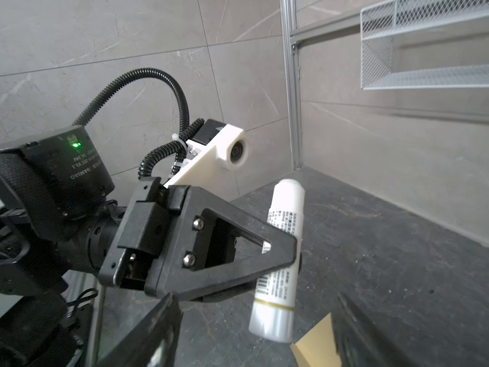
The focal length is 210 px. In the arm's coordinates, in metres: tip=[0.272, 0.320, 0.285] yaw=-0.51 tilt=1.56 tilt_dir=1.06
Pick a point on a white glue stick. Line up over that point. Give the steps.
White glue stick: pixel (287, 205)
Where the gripper would land: (261, 340)
Offset right in the image ≈ 0.024 m
Offset up in the image ≈ 0.058 m
Image right, in the arm's axes = (cos(yaw), sin(yaw)) = (cos(-0.51), sin(-0.51)) = (0.873, -0.488)
Image up, in the arm's axes = (-sin(yaw), cos(yaw)) = (0.488, 0.873)
Move = offset right × image right + offset up × image up = 0.024 × (0.873, -0.488) + 0.058 × (0.488, 0.873) = (0.049, 0.039) m
New position = tip + move = (0.272, 0.320) + (0.049, 0.039) = (0.321, 0.359) m
Distance to move = √(0.049² + 0.039²) = 0.063 m
Lined up before the move (within 0.02 m)? 0.063 ≥ 0.02, so no
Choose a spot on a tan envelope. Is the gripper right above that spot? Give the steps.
Tan envelope: pixel (317, 346)
Where the gripper would land: (261, 340)
Offset right in the image ≈ 0.062 m
Offset up in the image ≈ 0.109 m (measured parallel to the ground, though from here the point appears below the landing spot)
Image right, in the arm's axes = (cos(yaw), sin(yaw)) = (cos(-0.51), sin(-0.51)) = (0.873, -0.488)
Image up, in the arm's axes = (-sin(yaw), cos(yaw)) = (0.488, 0.873)
Move = offset right × image right + offset up × image up = 0.062 × (0.873, -0.488) + 0.109 × (0.488, 0.873) = (0.107, 0.065) m
New position = tip + move = (0.272, 0.320) + (0.107, 0.065) = (0.379, 0.385) m
Distance to move = √(0.107² + 0.065²) = 0.125 m
Lined up (within 0.02 m)? 0.125 ≥ 0.02, so no
